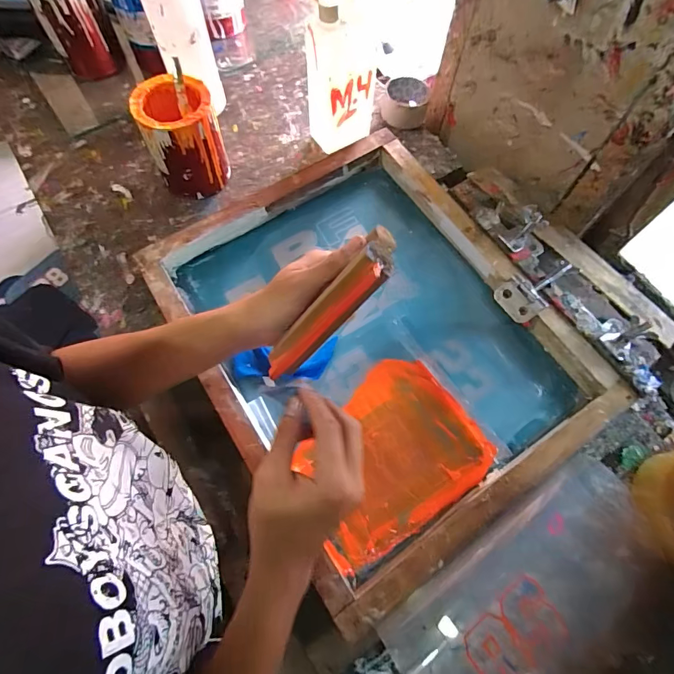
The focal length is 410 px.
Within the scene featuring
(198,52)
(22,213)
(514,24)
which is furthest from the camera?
(22,213)

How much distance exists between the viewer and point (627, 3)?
477mm

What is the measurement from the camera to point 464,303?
2.017 feet

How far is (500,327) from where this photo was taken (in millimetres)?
600

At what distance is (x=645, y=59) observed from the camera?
48.5cm

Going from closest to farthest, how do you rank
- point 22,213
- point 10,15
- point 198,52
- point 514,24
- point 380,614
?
point 380,614, point 514,24, point 198,52, point 10,15, point 22,213

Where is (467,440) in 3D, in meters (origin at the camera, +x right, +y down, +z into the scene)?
(0.168, 0.133, 0.531)

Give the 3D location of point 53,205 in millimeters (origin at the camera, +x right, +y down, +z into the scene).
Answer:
(-450, -209, 659)

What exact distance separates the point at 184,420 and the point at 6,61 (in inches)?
30.42

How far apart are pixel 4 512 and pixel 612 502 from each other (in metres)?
0.593

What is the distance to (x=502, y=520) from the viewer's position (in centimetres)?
46.8

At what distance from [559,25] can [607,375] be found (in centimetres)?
45.8

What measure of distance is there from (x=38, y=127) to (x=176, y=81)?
1.096 ft

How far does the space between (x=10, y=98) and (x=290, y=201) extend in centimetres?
57.9

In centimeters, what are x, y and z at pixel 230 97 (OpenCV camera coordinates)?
(-19.8, -44.6, 77.3)

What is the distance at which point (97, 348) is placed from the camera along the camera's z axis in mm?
406

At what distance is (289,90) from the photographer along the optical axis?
0.779 m

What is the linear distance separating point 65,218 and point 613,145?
31.97 inches

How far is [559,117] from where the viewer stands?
0.608 m

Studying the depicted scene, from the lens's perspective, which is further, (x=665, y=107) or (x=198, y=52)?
(x=198, y=52)

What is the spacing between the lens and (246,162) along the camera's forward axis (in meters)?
0.712

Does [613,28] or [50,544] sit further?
[613,28]

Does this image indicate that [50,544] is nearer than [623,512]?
Yes
